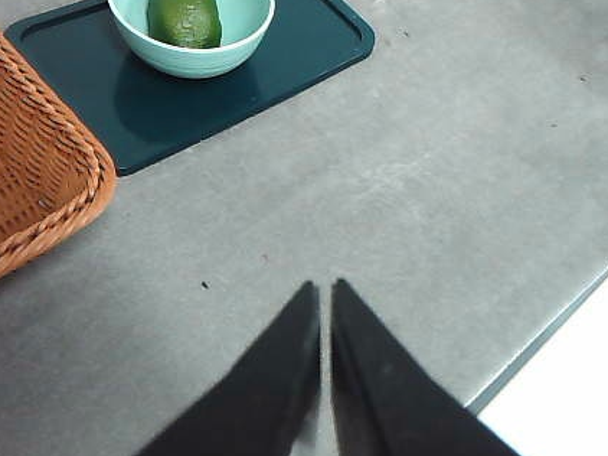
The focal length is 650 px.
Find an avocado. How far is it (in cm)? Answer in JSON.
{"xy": [182, 15], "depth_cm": 47.6}
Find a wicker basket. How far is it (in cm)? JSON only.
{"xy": [3, 173], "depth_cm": 41.6}
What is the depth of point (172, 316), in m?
0.392
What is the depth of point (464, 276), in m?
0.447
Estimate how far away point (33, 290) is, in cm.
38.5
